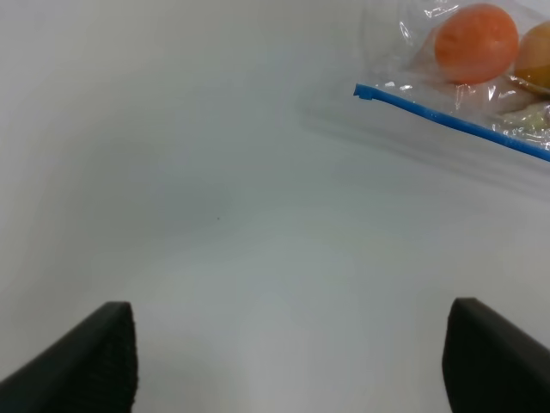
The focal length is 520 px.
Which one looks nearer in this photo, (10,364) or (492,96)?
(10,364)

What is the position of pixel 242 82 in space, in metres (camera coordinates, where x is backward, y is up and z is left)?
(-0.532, 0.130, 0.038)

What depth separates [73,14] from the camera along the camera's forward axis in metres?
0.556

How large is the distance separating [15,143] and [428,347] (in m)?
0.403

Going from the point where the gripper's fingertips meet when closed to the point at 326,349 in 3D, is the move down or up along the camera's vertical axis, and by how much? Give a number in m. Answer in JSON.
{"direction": "down", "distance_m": 0.080}

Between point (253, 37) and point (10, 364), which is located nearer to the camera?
point (10, 364)

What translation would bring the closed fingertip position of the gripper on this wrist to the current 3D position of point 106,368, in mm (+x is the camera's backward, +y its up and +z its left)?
(19, -2, 38)

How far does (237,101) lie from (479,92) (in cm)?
24.7

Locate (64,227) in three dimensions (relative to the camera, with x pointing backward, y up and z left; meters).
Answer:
(-0.452, -0.015, 0.185)

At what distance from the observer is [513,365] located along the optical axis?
3.65 inches

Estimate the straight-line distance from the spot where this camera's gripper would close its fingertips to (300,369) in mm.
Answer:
292

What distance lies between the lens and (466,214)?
0.492m

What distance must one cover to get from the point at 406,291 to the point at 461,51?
23.8 cm

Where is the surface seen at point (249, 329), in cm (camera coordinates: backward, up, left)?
(-41.5, -9.6, 2.4)

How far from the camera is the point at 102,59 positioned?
20.83 inches

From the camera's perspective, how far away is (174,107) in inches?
20.20

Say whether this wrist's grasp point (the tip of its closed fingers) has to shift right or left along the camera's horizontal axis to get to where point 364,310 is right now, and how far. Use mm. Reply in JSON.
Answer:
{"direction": "right", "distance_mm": 67}

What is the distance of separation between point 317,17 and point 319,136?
0.494 ft

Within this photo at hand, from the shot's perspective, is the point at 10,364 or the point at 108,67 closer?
the point at 10,364

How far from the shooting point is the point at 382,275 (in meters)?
0.451

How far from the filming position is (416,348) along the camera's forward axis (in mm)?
416

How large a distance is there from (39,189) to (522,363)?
1.495 feet

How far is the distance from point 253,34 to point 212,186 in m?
0.184

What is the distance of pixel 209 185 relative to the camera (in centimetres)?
48.4

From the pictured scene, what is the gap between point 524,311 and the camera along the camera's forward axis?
44.0 centimetres
